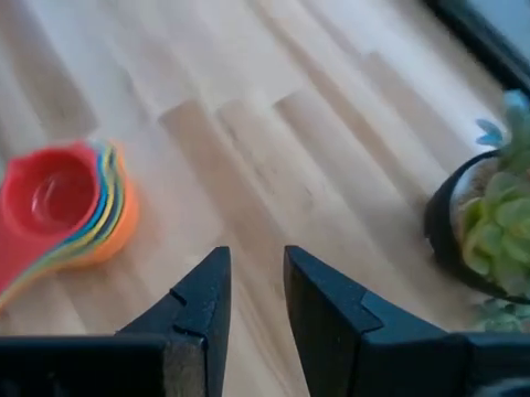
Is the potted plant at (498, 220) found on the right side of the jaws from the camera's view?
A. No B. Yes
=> B
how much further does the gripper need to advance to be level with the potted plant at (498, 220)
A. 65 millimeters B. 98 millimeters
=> B
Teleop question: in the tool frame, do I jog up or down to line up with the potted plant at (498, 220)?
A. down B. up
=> A
